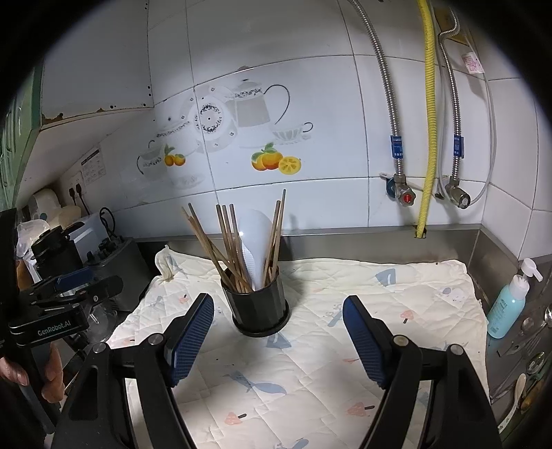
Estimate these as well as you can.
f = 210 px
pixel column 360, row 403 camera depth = 206 millimeters
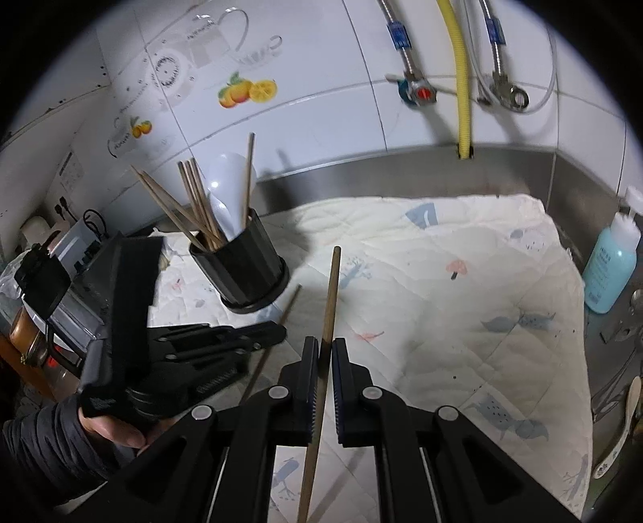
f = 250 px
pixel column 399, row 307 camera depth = 272 millimeters
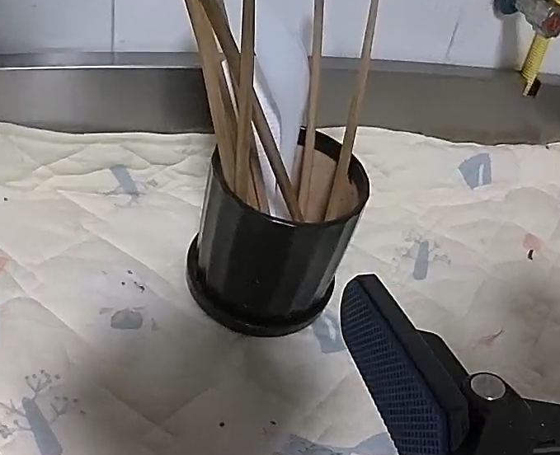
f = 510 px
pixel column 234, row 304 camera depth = 359 millimeters
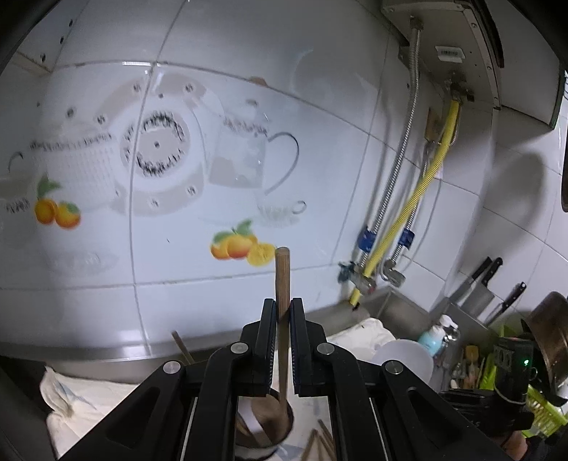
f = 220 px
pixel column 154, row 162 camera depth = 196 millimeters
